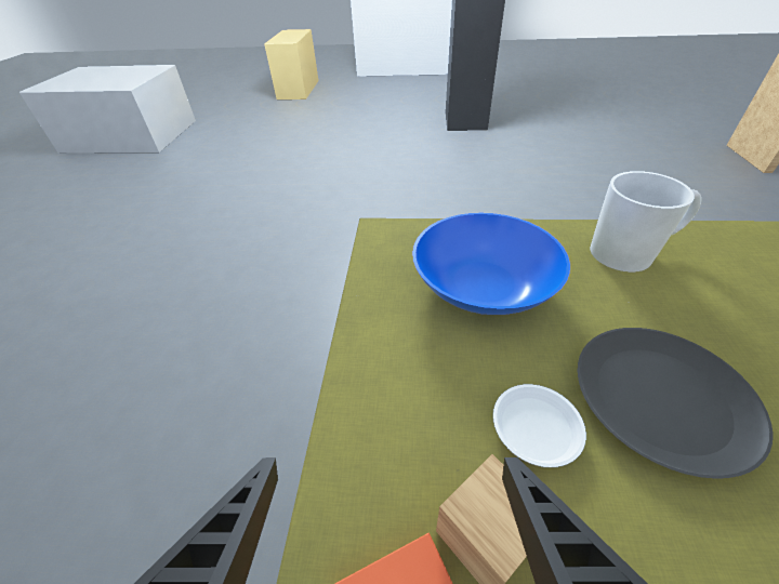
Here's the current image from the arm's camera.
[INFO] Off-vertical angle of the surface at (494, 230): 36 degrees
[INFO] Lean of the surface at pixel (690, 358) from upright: 67 degrees
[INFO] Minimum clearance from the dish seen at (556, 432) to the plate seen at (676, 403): 1.1 centimeters
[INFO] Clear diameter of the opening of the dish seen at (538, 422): 6.1 centimeters
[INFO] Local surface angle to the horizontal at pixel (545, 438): 0 degrees
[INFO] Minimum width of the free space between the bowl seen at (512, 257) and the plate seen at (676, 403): 5.0 centimeters
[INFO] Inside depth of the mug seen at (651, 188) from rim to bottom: 7.4 centimeters
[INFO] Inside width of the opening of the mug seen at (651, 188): 6.9 centimeters
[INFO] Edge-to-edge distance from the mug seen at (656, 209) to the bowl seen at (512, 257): 5.9 centimeters
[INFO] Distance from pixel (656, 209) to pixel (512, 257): 13.9 centimeters
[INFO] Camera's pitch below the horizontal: 43 degrees
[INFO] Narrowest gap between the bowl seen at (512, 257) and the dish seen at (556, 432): 6.4 centimeters
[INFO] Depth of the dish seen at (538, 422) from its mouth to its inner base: 0.8 centimeters
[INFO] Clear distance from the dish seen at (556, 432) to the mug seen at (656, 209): 19.5 centimeters
